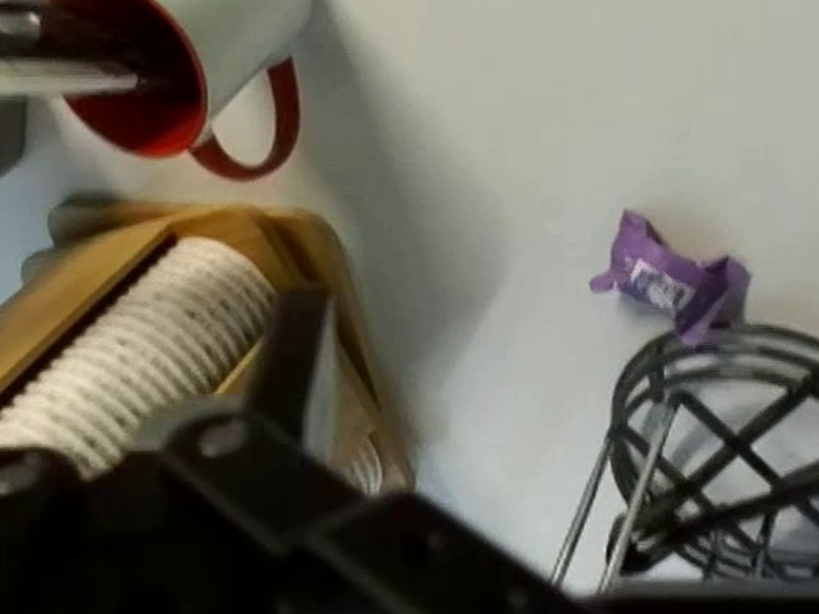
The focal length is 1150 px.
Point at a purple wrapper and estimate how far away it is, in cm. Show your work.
Position in the image: (696, 289)
Edge pixels: (610, 251), (739, 314)
Size in pixels = sqrt((739 - 610)^2 + (314 - 251)^2) = 144 px
Physical size ≈ 7.2 cm
Distance = focal length * physical size / size in pixels = 1150 * 7.2 / 144 = 57.5 cm
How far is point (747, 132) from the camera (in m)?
0.510
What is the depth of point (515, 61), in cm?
54.4
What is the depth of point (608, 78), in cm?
52.7
